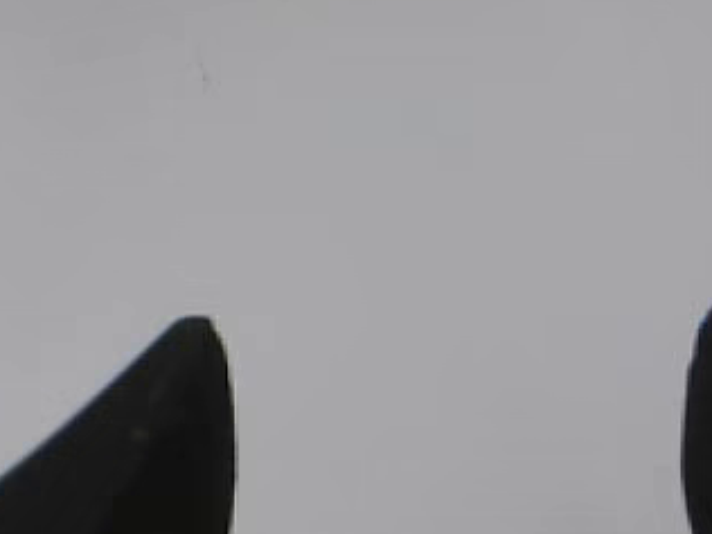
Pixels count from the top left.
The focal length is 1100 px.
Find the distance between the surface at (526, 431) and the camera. Around 360 millimeters.
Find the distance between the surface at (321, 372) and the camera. Around 375 millimeters.
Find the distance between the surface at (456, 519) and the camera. Around 347 millimeters.
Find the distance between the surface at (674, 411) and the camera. Around 361 millimeters.
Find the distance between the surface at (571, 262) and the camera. Around 393 millimeters.
